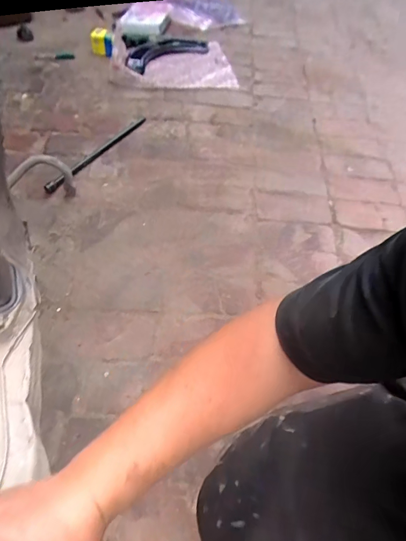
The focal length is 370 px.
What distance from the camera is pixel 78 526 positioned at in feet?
0.890

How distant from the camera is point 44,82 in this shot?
1.345 m

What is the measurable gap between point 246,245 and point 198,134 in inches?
19.20

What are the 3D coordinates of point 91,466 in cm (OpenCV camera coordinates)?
(-9.1, 16.0, 30.2)

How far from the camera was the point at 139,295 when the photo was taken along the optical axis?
90.6 centimetres

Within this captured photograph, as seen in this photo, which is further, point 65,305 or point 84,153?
point 84,153

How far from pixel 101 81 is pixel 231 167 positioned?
0.605 metres

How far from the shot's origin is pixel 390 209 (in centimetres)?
118.8

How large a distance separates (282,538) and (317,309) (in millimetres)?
282

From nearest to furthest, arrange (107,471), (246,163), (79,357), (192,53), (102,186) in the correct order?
(107,471), (79,357), (102,186), (246,163), (192,53)

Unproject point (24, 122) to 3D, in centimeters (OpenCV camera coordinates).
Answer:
(-58.8, -48.9, 122.4)

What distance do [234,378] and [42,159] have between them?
0.874 meters

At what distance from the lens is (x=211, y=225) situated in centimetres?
104.1

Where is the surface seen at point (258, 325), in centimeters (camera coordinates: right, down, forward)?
(5.4, 5.3, 35.9)

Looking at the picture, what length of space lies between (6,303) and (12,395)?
11.2 cm

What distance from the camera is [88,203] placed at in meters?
1.051

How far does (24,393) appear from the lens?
1.423 ft

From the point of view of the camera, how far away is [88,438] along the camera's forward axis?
71.8 cm

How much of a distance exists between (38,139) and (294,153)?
33.08 inches

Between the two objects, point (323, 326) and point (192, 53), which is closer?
point (323, 326)

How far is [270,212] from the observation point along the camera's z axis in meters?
1.107

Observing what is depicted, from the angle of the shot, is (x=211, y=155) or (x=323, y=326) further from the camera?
(x=211, y=155)

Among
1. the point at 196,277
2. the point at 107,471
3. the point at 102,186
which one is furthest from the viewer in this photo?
the point at 102,186
